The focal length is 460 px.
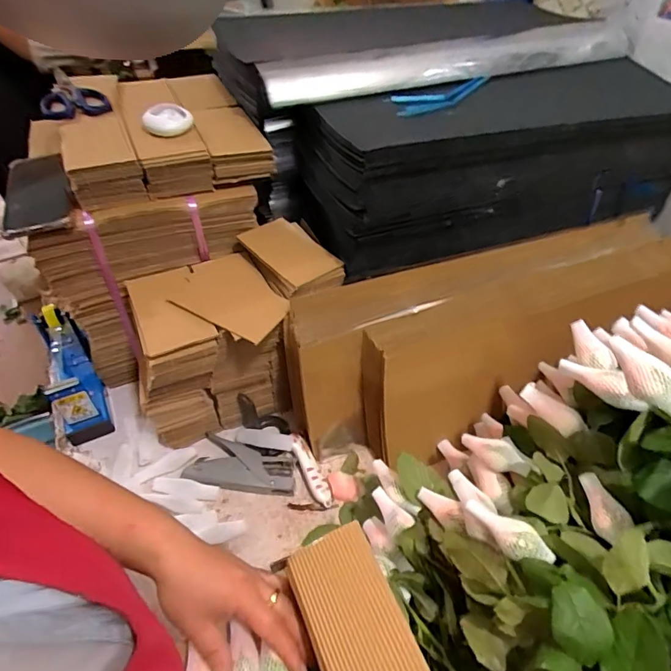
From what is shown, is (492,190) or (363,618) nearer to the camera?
(363,618)

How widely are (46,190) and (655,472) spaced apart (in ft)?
2.500

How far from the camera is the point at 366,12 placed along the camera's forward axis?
779mm

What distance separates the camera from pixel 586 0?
846mm

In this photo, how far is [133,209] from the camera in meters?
0.565

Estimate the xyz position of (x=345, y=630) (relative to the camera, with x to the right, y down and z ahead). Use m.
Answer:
(0.008, 0.228, 0.357)

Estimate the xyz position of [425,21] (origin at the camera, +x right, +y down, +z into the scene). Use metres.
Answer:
(0.166, -0.579, 0.851)

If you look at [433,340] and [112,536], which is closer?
[112,536]

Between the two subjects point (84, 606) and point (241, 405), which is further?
point (241, 405)

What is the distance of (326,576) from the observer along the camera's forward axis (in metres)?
0.375

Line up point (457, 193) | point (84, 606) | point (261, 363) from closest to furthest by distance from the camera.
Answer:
point (84, 606) → point (457, 193) → point (261, 363)

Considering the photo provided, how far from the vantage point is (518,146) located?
1.802ft

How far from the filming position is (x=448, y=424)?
2.125 feet

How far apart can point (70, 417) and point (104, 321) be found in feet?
0.452

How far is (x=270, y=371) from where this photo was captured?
645 mm

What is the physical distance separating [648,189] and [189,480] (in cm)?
80.0

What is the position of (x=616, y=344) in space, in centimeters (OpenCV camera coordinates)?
(23.7, 0.8, 39.1)

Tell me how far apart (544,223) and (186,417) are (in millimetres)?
571

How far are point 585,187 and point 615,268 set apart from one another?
12.3 centimetres

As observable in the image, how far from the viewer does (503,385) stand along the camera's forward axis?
651 mm

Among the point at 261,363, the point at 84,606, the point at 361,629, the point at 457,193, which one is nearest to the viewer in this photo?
the point at 84,606

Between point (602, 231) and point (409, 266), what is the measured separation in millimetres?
334

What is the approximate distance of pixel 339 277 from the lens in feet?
1.955
